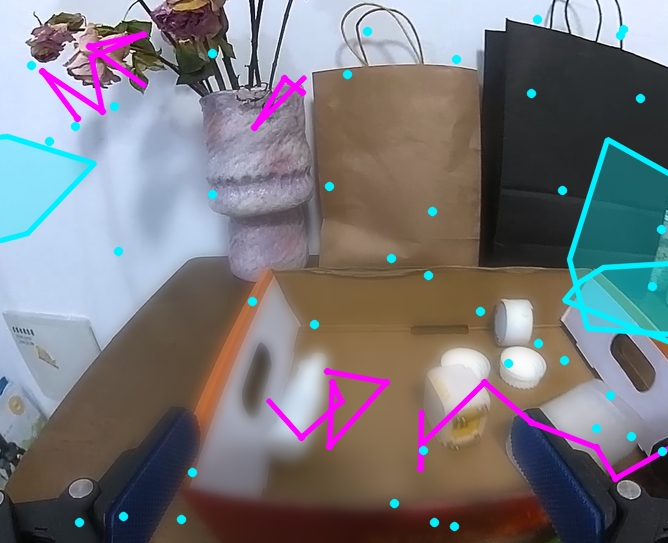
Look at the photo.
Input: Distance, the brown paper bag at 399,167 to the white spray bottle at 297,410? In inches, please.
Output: 12.1
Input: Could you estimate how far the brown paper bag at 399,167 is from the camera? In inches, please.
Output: 16.7
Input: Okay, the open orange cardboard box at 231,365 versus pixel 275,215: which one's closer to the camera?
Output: open orange cardboard box at 231,365
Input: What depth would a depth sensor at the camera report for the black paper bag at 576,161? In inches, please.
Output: 13.5
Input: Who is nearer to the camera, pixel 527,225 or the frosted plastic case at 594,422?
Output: frosted plastic case at 594,422
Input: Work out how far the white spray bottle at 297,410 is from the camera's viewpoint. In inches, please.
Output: 9.0
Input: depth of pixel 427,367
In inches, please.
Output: 11.9
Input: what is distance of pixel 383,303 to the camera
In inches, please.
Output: 13.5
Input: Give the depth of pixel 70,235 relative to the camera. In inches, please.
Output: 23.8
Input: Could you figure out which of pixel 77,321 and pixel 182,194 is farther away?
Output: pixel 77,321
